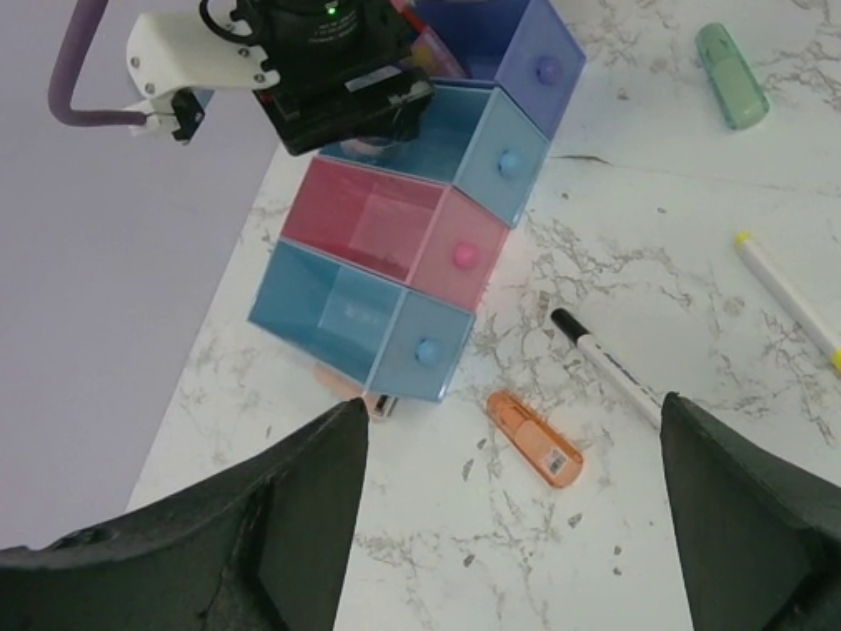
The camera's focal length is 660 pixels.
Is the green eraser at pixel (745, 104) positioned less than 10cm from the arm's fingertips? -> No
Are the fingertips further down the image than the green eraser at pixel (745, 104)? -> Yes
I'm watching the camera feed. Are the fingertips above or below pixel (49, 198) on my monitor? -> Below
